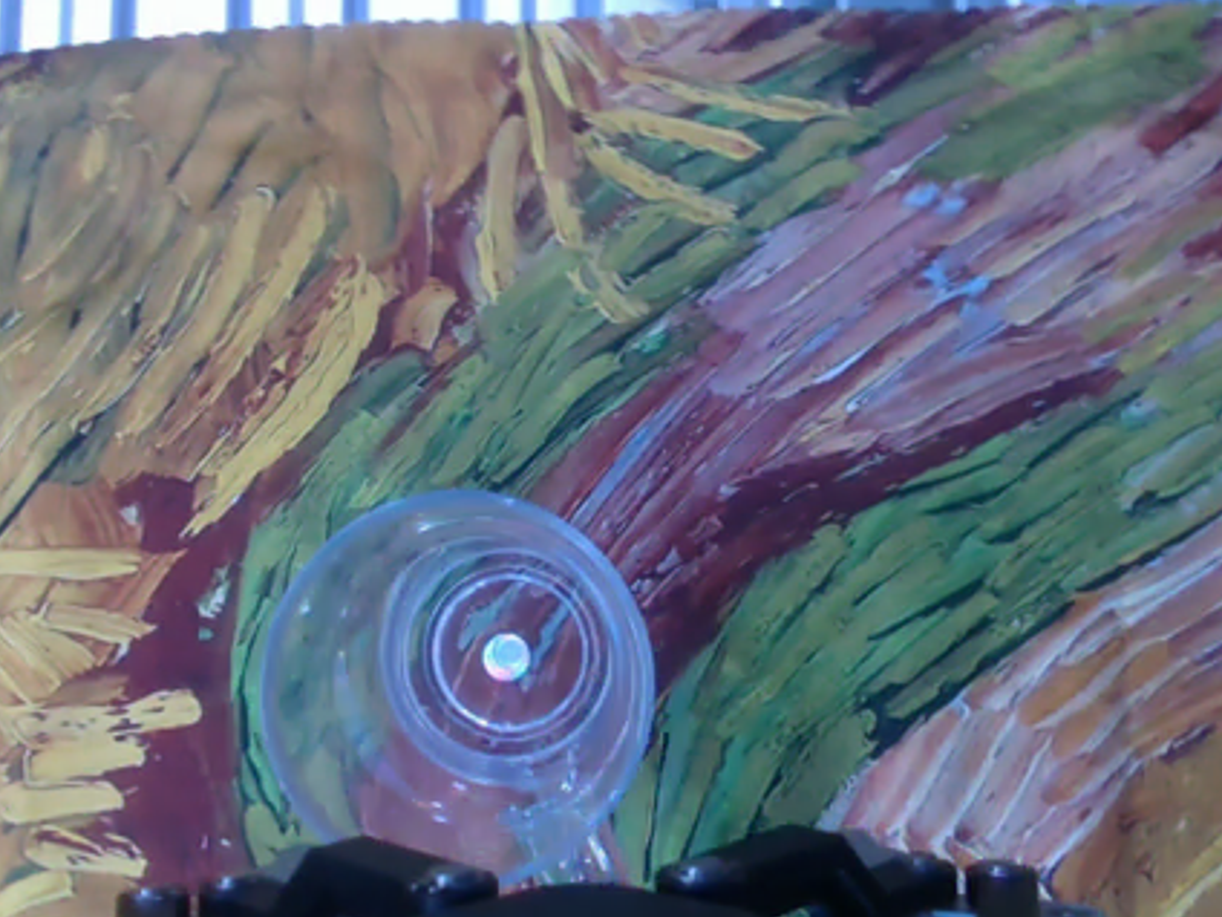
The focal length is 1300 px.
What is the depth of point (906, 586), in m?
0.42
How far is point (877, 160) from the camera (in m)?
0.43
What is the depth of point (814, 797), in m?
0.41
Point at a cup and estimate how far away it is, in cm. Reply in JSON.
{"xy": [459, 679], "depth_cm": 42.2}
